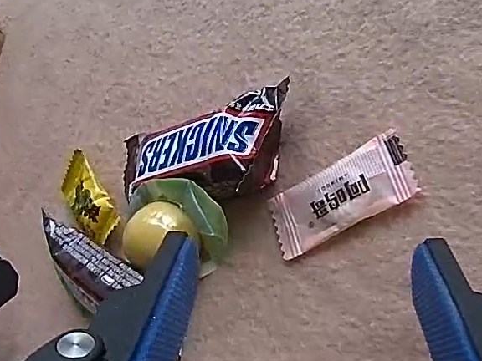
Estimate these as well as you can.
Operator: To guard the yellow packet at [88, 200] against a sideways collision with the pink candy packet at [376, 178], on which side of the yellow packet at [88, 200] should a bumper go, left or right?
Robot: Right
Operator: Reading the objects left to right like words in a sentence, does the yellow packet at [88, 200] come after or before the pink candy packet at [376, 178]?
Robot: Before
